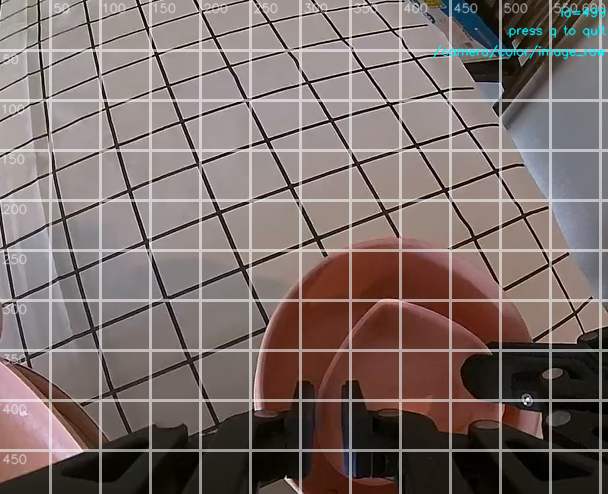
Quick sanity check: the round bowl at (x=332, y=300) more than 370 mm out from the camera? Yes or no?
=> no
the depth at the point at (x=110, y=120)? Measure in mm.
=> around 290 mm
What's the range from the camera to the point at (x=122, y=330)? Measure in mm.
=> around 236 mm
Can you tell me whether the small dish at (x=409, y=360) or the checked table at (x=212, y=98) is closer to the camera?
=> the small dish
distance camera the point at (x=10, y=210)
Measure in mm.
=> around 257 mm
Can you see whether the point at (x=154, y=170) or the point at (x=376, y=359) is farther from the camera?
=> the point at (x=154, y=170)
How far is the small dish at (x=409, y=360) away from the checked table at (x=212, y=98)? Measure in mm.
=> around 229 mm
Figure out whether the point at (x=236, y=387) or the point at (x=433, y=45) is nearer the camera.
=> the point at (x=236, y=387)
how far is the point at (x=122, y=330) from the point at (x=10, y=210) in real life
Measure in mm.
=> around 124 mm
